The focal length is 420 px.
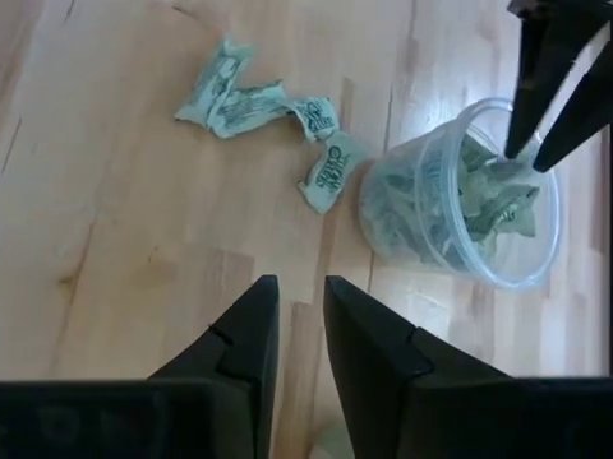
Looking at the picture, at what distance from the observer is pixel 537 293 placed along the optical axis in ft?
1.324

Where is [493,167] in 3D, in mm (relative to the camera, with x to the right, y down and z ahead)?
(107, -36, 249)

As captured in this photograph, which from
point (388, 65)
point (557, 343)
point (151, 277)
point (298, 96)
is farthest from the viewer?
point (557, 343)

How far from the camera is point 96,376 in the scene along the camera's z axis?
18.2 centimetres

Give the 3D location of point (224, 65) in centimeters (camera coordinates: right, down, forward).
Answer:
(-4.4, -8.7, 21.8)

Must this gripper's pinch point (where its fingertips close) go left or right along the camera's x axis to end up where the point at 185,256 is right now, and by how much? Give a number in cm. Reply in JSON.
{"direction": "left", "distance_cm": 6.4}

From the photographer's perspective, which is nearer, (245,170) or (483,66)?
(245,170)

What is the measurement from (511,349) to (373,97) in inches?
9.66

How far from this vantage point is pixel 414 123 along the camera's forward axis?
1.065 ft

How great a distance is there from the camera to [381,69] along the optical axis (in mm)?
308

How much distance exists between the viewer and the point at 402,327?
0.256 feet

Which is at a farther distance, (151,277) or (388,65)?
(388,65)

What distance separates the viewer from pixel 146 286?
0.198 meters

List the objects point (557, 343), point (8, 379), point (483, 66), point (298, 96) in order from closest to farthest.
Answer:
point (8, 379)
point (298, 96)
point (483, 66)
point (557, 343)

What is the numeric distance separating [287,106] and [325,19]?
0.086m

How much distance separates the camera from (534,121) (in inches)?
8.58

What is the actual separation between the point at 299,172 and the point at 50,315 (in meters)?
0.155

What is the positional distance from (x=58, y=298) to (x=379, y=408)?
0.160 m

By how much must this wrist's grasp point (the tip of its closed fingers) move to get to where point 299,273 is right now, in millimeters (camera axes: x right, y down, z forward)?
(-6, 8, 141)

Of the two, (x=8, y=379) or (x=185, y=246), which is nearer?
(x=8, y=379)

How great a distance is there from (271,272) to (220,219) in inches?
1.69

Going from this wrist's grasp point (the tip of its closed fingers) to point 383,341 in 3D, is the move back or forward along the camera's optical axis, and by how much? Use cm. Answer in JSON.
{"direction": "back", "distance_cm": 3.8}

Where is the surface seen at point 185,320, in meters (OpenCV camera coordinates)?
(-0.061, 0.046, 0.208)

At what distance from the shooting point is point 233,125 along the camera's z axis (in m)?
0.228

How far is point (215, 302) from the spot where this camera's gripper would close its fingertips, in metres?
0.121

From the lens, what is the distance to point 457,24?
369 mm

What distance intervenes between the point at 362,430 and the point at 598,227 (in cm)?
51.6
